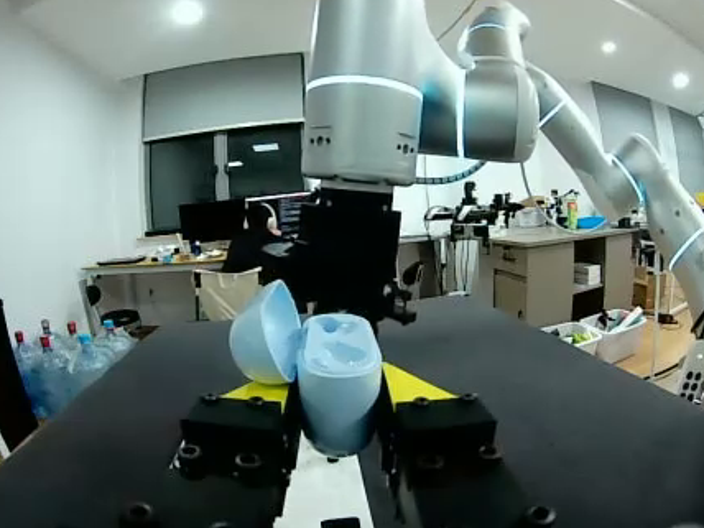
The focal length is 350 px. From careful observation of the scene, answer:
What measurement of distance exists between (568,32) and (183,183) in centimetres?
370.4

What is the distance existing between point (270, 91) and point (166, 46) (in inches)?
40.41

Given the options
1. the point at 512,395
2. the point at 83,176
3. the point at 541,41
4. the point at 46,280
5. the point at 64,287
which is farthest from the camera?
the point at 541,41

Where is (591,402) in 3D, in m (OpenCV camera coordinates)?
(0.245, 0.147, 0.273)

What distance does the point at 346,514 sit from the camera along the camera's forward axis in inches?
7.51

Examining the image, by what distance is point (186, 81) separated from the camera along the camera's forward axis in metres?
2.634

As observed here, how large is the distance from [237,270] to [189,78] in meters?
2.123

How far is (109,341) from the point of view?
56.34 inches

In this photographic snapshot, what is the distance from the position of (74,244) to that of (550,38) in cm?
426.7

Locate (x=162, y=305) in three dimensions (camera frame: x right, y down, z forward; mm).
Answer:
(-1637, 385, 2675)

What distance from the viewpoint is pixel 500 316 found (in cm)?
58.2

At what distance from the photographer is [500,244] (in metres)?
1.918

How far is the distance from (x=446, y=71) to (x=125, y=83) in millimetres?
3560

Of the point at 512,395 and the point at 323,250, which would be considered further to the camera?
the point at 512,395

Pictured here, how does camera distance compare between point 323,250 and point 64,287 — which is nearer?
point 323,250

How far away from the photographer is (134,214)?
269.8 centimetres

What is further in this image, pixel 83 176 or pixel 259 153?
pixel 259 153

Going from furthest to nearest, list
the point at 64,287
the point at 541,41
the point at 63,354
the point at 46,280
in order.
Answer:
the point at 541,41
the point at 64,287
the point at 46,280
the point at 63,354

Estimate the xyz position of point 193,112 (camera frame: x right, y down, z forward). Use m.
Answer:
(-1.441, -1.358, 2.694)

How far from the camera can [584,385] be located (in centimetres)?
30.5

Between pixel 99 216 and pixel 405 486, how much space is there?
3.170 m

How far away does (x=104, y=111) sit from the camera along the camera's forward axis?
2289mm

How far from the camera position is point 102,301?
254.9cm
